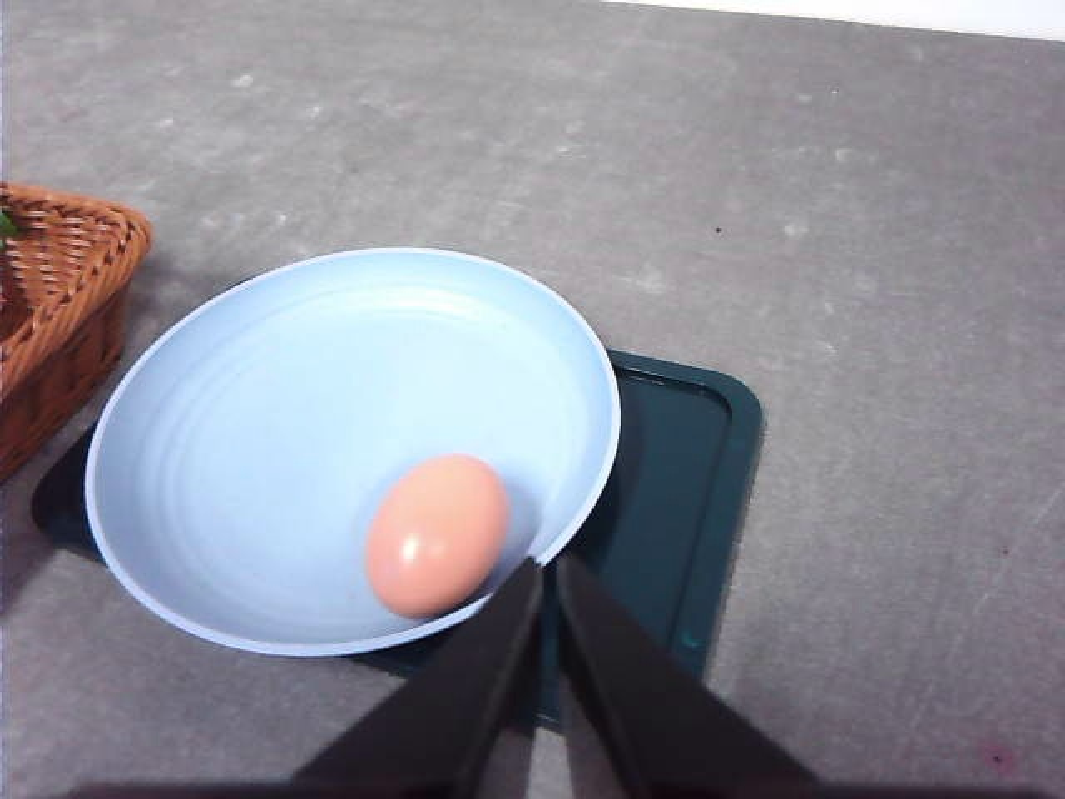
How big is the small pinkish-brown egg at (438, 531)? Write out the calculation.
Real size ≈ 5.6 cm
Edge pixels: (398, 613), (475, 458)
Size in pixels = √((475 - 398)² + (613 - 458)²) = 173 px
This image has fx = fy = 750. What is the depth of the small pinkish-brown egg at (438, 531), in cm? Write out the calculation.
Depth = focal length × real size / size in pixels = 750 × 5.6 / 173 = 24.3 cm
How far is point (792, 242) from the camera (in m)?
0.398
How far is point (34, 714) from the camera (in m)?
0.247
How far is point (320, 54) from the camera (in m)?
0.572
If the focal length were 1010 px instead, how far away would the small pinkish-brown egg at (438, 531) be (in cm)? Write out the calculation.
Depth = focal length × real size / size in pixels = 1010 × 5.6 / 173 = 32.7 cm
